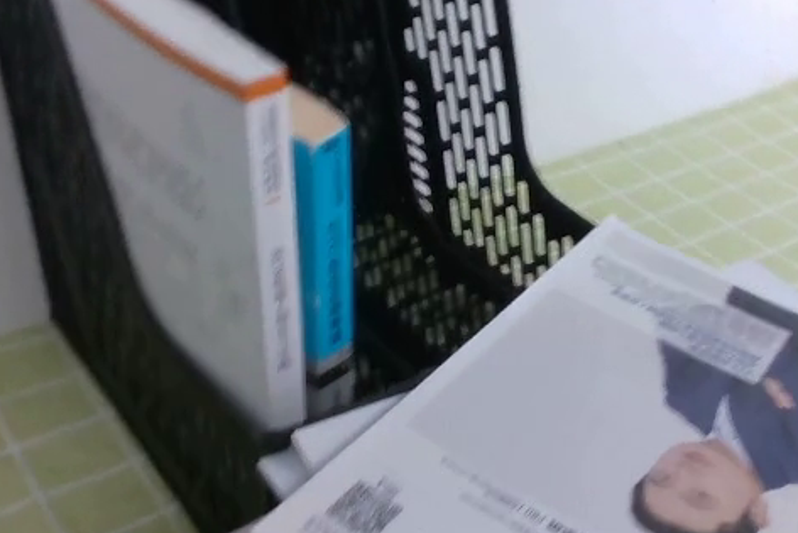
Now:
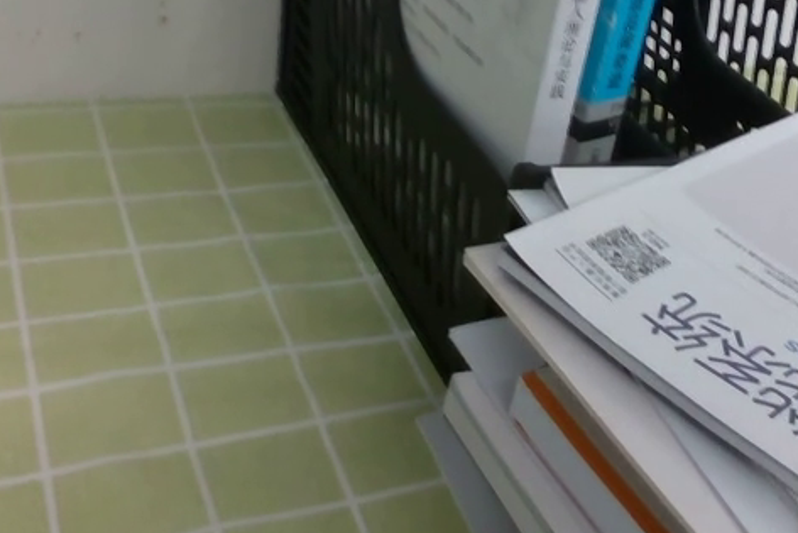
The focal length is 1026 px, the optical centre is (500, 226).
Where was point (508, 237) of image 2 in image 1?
[256, 528]
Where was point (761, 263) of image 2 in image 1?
[479, 486]
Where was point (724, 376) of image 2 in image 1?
out of view
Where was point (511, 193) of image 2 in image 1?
[261, 462]
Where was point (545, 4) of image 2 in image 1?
[253, 305]
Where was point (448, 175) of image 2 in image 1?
[211, 429]
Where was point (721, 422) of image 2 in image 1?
out of view
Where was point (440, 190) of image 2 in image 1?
[207, 441]
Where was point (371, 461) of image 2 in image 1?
out of view
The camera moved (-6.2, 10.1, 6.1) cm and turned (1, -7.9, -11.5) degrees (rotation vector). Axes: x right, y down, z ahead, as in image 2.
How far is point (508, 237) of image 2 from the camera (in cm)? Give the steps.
Same point in image 1: (256, 528)
Lens distortion: small
With the camera's turn undone = (256, 528) rotated by (-1, 7.9, 11.5) degrees = (345, 499)
Shift in y = 499 - 237 = 262 px
Pixels from centre = 499 - 226 = 273 px
Depth = (focal length * move down - pixels from centre * move ahead) / shift = (1026 * 10.1 - 273 * 6.1) / 262 = (10362.6 - 1665.3) / 262 = 8697.3 / 262 = 33.2 cm
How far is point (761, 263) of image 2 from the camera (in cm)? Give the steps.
Same point in image 1: (479, 486)
Lens distortion: small
With the camera's turn undone = (479, 486) rotated by (-1, 7.9, 11.5) degrees = (566, 511)
Shift in y = 511 - 263 = 248 px
Pixels from centre = 511 - 226 = 285 px
Depth = (focal length * move down - pixels from centre * move ahead) / shift = (1026 * 10.1 - 285 * 6.1) / 248 = (10362.6 - 1738.5) / 248 = 8624.1 / 248 = 34.8 cm
